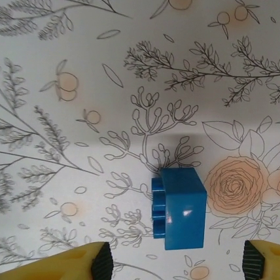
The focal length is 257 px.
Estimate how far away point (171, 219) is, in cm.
11.8
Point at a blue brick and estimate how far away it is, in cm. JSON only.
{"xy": [180, 208], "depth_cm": 11.6}
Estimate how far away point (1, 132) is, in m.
0.126
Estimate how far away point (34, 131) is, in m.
0.128
